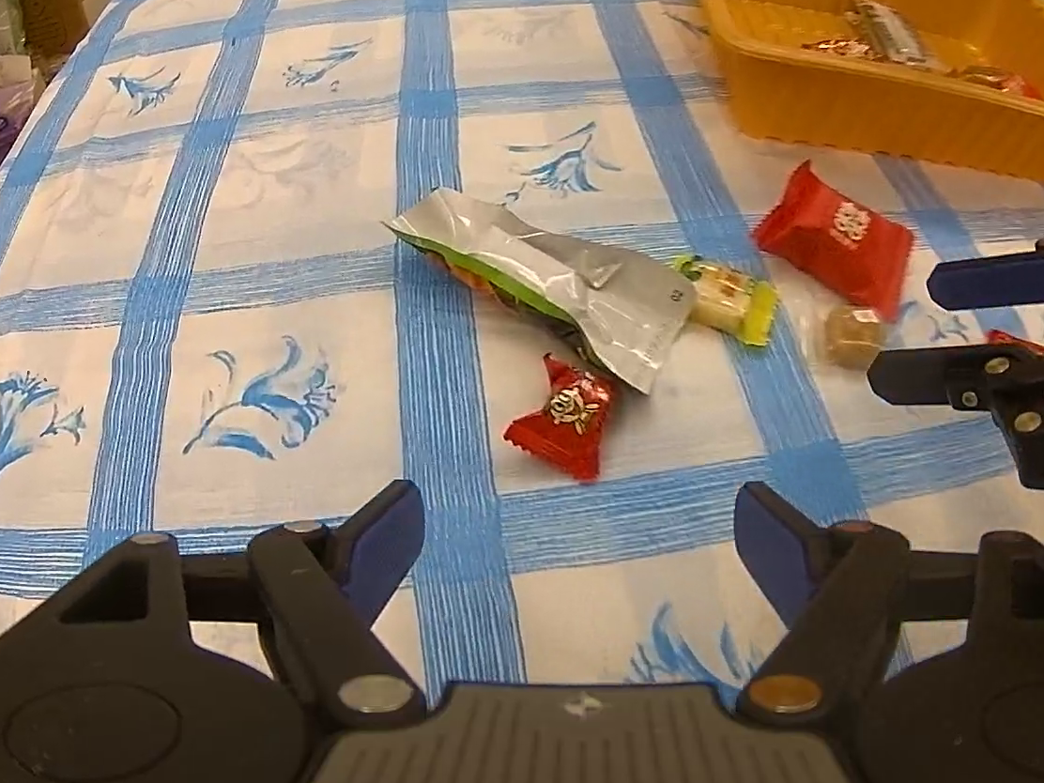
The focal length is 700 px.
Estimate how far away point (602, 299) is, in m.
0.243
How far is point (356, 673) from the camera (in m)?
0.063
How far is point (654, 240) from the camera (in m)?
0.287
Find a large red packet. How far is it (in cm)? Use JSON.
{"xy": [821, 230], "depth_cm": 26.2}
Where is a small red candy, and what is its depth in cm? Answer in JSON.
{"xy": [560, 434], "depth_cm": 21.5}
